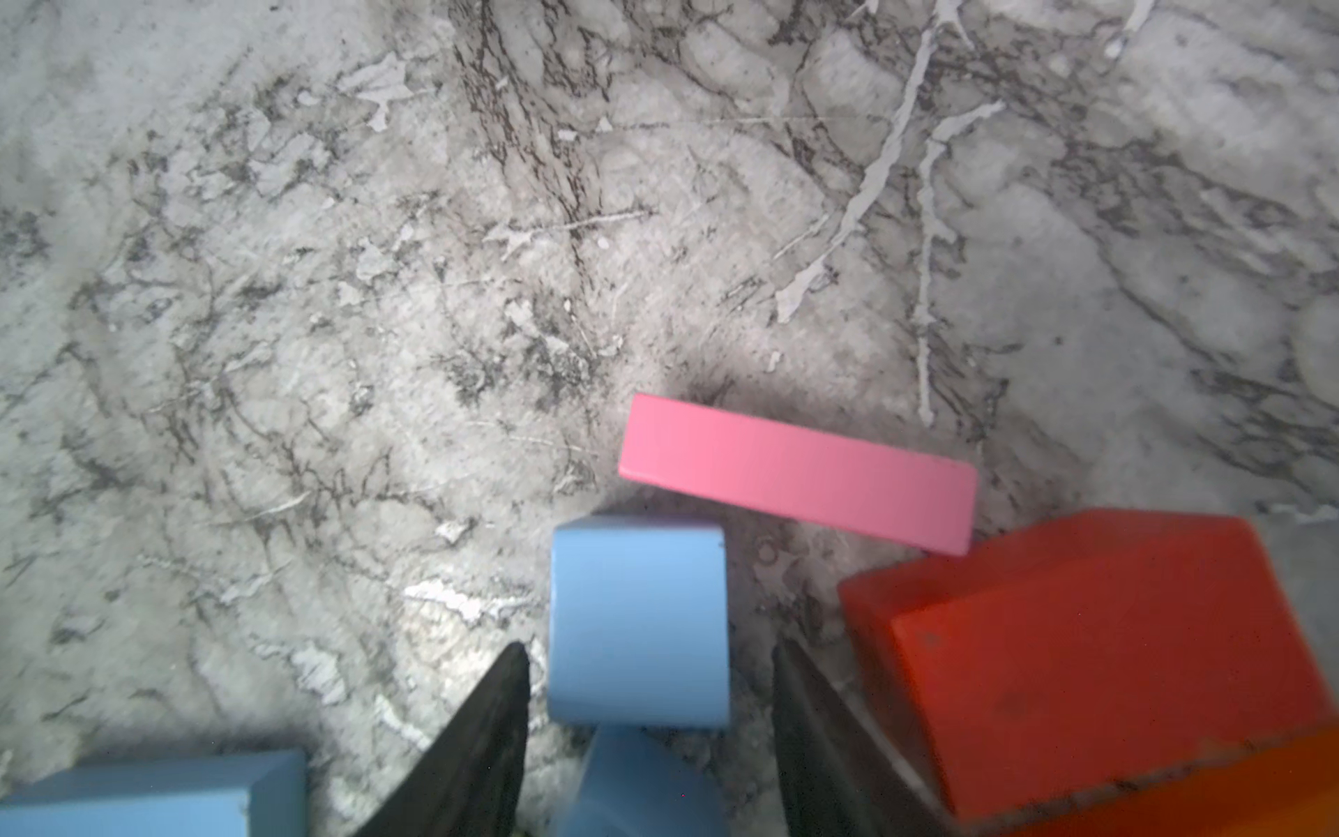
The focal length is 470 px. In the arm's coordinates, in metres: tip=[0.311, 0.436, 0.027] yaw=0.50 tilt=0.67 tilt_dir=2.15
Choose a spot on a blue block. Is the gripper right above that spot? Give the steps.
Blue block: pixel (639, 593)
Spot straight below the gripper: (655, 673)
Gap right in the picture ≈ -0.001 m
Gap up in the picture ≈ 0.017 m
Picture right, in the arm's axes = (cos(yaw), sin(yaw)) = (cos(0.50), sin(0.50)) = (0.878, 0.479)
Picture up, in the arm's axes = (-sin(yaw), cos(yaw)) = (-0.479, 0.878)
Move = gap right × picture right + gap up × picture up = -0.001 × (0.878, 0.479) + 0.017 × (-0.479, 0.878) = (-0.009, 0.014) m
New position = tip + move = (0.311, 0.436) + (-0.009, 0.014) = (0.302, 0.450) m
Length of the move = √((-0.009)² + 0.014²) = 0.017 m
Lined up (within 0.02 m)? 0.017 < 0.02, so yes
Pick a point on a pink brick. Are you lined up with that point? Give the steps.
Pink brick: pixel (796, 472)
Spot straight below the gripper: (655, 673)
Gap right in the picture ≈ 0.026 m
Gap up in the picture ≈ 0.036 m
Picture right, in the arm's axes = (cos(yaw), sin(yaw)) = (cos(0.50), sin(0.50)) = (0.878, 0.479)
Picture up, in the arm's axes = (-sin(yaw), cos(yaw)) = (-0.479, 0.878)
Move = gap right × picture right + gap up × picture up = 0.026 × (0.878, 0.479) + 0.036 × (-0.479, 0.878) = (0.006, 0.044) m
New position = tip + move = (0.311, 0.436) + (0.006, 0.044) = (0.317, 0.480) m
Length of the move = √(0.006² + 0.044²) = 0.044 m
Lined up (within 0.02 m)? 0.044 ≥ 0.02, so no
